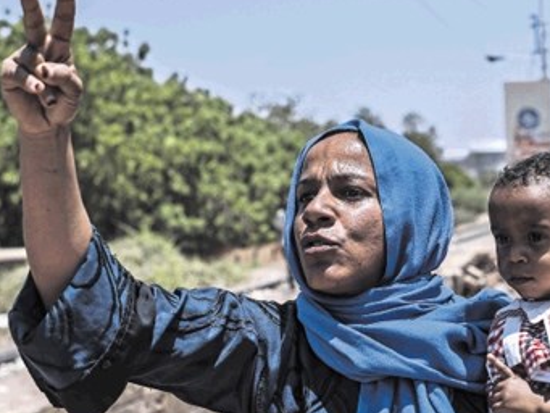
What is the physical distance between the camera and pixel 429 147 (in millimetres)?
56558

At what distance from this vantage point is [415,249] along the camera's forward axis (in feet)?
6.99

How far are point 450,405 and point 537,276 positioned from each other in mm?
269

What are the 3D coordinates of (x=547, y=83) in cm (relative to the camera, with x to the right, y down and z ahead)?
(400, -181, 1767)

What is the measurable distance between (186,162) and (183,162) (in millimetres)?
163

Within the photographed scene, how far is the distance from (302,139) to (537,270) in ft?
114

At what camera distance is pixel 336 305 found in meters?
2.09

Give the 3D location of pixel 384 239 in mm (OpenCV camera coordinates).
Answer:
(191, 58, 2107)

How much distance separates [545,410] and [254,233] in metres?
25.1

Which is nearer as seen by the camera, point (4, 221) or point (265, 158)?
point (4, 221)

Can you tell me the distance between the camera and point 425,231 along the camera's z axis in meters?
2.17

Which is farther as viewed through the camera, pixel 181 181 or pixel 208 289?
pixel 181 181

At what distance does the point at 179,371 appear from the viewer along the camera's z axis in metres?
2.08

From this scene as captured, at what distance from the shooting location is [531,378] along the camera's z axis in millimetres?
1960

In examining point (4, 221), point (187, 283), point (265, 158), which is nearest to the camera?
point (187, 283)

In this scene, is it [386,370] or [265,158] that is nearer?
[386,370]

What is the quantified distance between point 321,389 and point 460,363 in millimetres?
244

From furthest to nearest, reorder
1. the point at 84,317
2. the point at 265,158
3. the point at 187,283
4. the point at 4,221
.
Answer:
the point at 265,158 > the point at 4,221 > the point at 187,283 > the point at 84,317

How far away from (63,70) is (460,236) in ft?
118

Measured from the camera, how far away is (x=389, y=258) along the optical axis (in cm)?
210

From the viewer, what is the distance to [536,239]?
82.7 inches

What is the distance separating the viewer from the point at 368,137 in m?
2.18

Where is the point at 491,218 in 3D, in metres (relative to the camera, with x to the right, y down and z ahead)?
(0.39, 0.02, 2.15)
